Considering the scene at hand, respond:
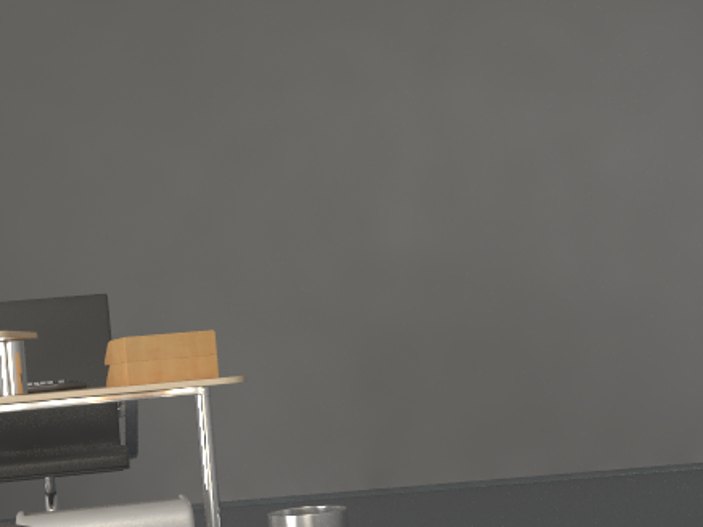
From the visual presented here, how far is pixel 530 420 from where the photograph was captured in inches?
309

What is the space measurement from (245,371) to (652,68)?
2.80 meters

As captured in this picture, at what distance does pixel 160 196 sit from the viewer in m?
7.98

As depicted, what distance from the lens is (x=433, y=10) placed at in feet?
26.3

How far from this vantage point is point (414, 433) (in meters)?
7.86

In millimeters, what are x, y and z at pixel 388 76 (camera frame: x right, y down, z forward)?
(205, -1049, 7991)

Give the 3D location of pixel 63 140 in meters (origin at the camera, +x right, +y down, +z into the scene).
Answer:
(-1.64, -0.70, 8.02)

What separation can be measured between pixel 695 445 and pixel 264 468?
7.63 feet

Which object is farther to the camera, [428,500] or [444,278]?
[444,278]

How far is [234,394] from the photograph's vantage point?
790 cm

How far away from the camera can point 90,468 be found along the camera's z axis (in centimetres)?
421

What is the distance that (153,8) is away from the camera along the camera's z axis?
8050 mm

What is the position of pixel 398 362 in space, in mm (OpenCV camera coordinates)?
(253, 543, 7887)

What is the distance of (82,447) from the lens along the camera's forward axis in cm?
470

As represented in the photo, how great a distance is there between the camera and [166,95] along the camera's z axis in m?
8.02

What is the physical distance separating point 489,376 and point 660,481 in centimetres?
108

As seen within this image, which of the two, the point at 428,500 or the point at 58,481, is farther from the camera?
the point at 58,481

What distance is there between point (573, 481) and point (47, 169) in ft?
11.1

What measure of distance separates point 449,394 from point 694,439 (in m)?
1.32

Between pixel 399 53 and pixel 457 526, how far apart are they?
2.95 m
